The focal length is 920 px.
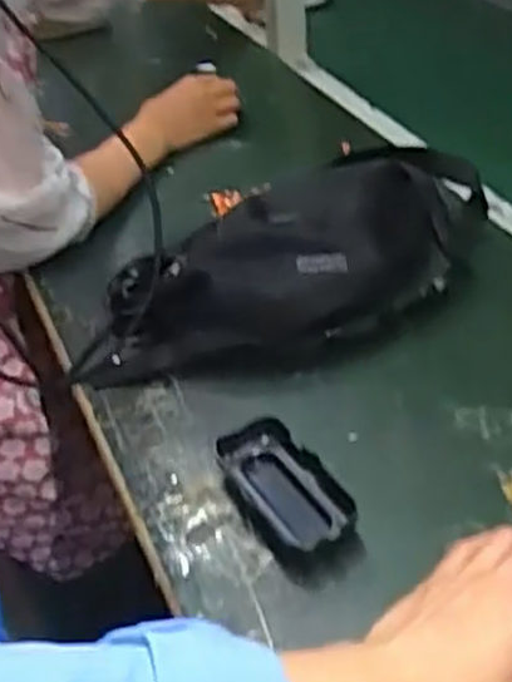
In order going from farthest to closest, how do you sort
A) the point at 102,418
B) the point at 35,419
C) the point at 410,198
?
1. the point at 35,419
2. the point at 410,198
3. the point at 102,418

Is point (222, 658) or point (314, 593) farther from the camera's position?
point (314, 593)

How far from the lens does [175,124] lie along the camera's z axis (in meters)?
0.979

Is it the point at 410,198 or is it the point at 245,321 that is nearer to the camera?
the point at 245,321

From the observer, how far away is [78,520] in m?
0.982

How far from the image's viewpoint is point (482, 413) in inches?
25.64

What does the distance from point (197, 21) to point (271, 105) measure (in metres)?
0.223

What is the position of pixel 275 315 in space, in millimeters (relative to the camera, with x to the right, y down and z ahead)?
(15, -20, 701)

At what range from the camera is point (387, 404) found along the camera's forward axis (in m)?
0.666

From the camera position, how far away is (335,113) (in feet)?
3.299

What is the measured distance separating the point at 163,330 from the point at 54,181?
167 mm

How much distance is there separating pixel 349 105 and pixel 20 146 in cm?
41.1

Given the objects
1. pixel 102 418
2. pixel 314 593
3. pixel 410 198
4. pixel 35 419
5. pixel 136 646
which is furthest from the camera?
pixel 35 419

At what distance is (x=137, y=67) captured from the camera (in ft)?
4.235

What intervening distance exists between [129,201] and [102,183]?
0.031 m

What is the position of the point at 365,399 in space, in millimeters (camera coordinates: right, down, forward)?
(80, 42, 673)

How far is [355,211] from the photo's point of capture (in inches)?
30.21

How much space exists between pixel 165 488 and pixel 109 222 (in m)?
0.311

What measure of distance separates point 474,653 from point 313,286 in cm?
32.7

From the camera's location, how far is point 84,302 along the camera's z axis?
78.4 centimetres

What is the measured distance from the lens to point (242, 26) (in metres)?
1.185

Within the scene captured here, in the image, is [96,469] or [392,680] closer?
[392,680]

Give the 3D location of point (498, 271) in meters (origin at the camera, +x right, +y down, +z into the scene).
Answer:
(0.202, -0.058, 0.758)
